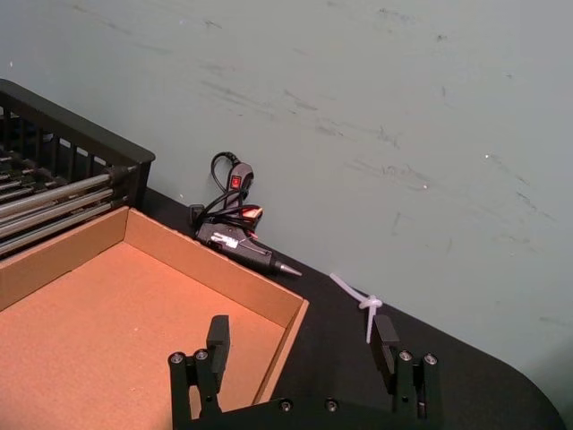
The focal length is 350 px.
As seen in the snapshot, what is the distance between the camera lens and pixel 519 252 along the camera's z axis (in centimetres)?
35.7

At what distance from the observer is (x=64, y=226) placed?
28.5 cm

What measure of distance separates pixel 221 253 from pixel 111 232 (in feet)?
0.369

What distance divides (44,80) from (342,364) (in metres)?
0.518

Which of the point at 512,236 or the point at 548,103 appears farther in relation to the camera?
the point at 512,236

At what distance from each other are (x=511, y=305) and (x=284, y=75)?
0.347 meters

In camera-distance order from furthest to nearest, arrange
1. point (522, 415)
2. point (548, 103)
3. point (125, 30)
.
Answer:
point (125, 30) > point (522, 415) > point (548, 103)

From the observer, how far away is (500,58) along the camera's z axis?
11.98 inches

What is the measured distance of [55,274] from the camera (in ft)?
0.940

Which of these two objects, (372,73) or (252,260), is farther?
(252,260)

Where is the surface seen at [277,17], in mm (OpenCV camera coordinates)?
(-12, -203, 350)

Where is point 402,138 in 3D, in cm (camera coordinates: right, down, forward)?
(11.4, -8.2, 35.3)

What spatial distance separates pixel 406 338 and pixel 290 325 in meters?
0.154

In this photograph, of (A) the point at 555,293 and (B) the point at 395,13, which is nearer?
(B) the point at 395,13

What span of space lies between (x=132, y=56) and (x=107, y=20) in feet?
0.164

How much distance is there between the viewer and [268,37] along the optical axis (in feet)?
1.177

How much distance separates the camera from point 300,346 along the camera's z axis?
32.6 centimetres

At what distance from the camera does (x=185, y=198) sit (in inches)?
18.16

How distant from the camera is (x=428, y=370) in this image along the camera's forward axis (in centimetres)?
15.0

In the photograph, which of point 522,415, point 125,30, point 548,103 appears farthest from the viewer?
point 125,30

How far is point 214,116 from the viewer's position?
408 millimetres

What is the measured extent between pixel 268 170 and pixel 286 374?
22.1 centimetres

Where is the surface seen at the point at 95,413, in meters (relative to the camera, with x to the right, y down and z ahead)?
(-0.119, 0.119, 0.215)
